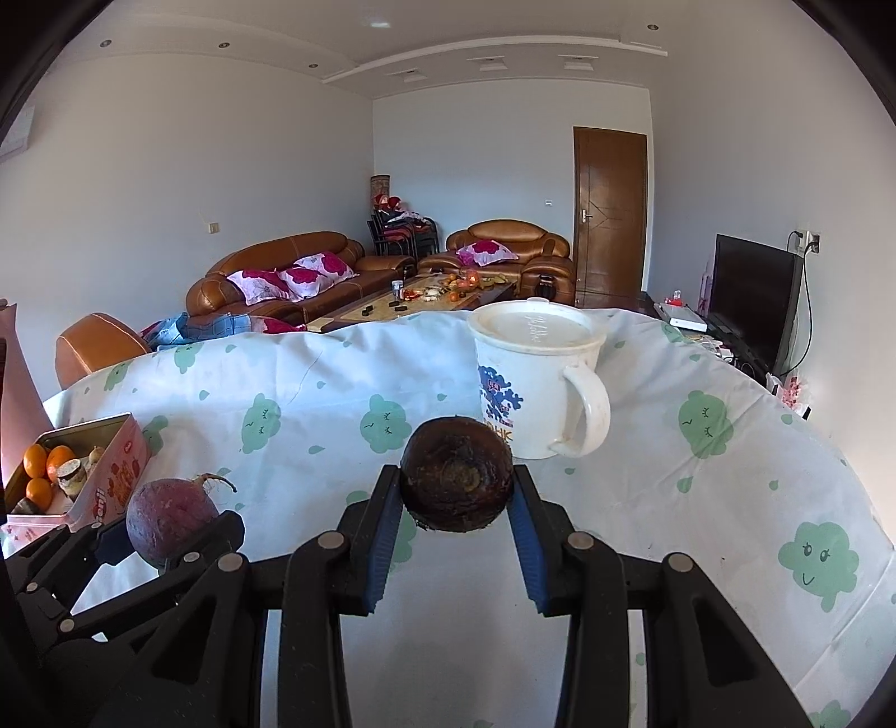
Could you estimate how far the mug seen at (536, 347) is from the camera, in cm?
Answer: 19.9 cm
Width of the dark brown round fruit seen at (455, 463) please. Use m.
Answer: 0.036 m
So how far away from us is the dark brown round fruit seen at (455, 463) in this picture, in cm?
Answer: 10.8 cm
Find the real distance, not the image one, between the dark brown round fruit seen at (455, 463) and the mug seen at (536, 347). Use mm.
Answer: 114 mm
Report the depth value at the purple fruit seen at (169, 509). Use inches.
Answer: 3.9 in
